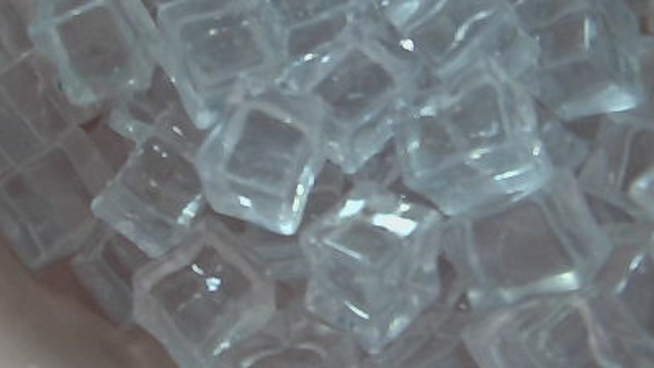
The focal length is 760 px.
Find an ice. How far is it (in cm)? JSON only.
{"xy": [201, 298], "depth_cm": 17.7}
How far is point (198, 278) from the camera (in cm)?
17.8
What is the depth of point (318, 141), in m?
0.17
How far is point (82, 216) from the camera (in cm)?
19.4
